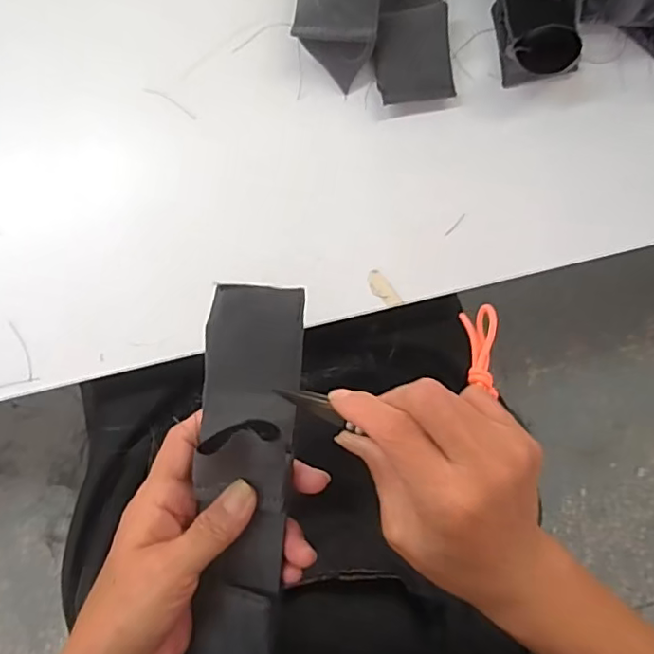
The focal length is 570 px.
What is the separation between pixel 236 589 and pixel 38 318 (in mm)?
204

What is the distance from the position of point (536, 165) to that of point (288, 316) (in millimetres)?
214

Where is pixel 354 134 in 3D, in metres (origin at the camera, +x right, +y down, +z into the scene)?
(0.017, -0.120, 0.361)

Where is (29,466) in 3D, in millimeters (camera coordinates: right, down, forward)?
(-601, 283, 1143)

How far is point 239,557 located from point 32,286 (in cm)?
20.8

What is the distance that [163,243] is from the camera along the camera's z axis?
359 mm

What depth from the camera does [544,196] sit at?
376 mm

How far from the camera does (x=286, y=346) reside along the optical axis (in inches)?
10.57

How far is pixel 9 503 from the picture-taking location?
1150 millimetres

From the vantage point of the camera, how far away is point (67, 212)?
1.143 ft

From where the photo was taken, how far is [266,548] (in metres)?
0.276

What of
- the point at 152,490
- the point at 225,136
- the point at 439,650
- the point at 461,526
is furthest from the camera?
the point at 225,136

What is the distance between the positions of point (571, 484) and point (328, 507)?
958mm

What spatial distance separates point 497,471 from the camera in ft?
0.759

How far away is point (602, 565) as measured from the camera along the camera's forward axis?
1.212 m

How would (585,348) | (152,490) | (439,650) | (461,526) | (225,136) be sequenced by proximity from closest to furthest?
(461,526)
(152,490)
(439,650)
(225,136)
(585,348)

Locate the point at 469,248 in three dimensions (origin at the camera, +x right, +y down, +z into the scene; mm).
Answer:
(91, -50, 369)

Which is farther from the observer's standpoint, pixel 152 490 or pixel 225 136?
pixel 225 136

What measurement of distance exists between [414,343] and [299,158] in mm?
168

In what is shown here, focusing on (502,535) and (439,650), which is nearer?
(502,535)

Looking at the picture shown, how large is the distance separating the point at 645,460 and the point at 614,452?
7.0 centimetres

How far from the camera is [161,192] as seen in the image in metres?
0.355

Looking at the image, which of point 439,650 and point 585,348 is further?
point 585,348
